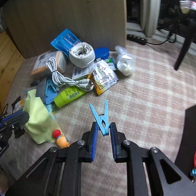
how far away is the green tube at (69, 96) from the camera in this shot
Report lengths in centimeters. 20 centimeters
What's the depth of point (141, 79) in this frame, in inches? 8 inches
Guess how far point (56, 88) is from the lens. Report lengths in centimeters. 22 centimeters
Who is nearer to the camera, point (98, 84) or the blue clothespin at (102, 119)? The blue clothespin at (102, 119)
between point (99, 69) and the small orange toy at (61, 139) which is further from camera Point (99, 69)
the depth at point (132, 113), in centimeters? 17 centimeters
